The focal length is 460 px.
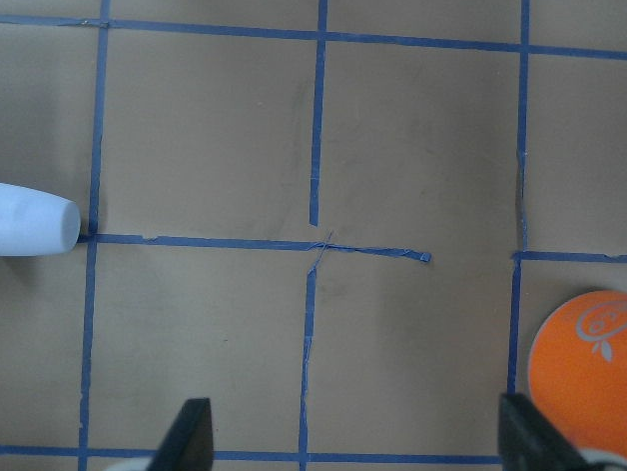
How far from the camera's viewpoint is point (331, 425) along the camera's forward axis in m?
0.524

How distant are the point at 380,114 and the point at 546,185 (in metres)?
0.209

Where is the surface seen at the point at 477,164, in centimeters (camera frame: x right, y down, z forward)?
(18.8, -8.1, 53.0)

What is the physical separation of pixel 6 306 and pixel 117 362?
136 millimetres

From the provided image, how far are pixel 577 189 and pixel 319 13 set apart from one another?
1.175 ft

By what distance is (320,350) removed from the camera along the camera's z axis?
52.4 cm

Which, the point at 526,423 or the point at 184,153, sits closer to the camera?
the point at 526,423

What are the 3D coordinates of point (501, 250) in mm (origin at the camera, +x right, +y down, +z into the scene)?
(217, 17, 532)

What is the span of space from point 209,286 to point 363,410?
22.5cm

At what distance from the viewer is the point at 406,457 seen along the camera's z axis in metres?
0.528

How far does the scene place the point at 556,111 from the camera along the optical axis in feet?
1.751

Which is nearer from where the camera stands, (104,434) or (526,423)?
(526,423)

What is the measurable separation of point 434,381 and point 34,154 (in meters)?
0.515

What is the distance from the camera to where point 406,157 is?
52.8 centimetres

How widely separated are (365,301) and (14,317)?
1.280 ft

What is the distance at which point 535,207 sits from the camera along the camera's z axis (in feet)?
1.749

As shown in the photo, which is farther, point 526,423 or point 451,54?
point 451,54

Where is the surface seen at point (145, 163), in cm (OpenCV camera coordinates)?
(-18.7, -8.0, 51.7)

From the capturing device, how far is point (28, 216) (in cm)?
45.2

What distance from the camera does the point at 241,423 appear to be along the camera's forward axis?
1.708 ft

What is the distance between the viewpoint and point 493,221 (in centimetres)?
53.1
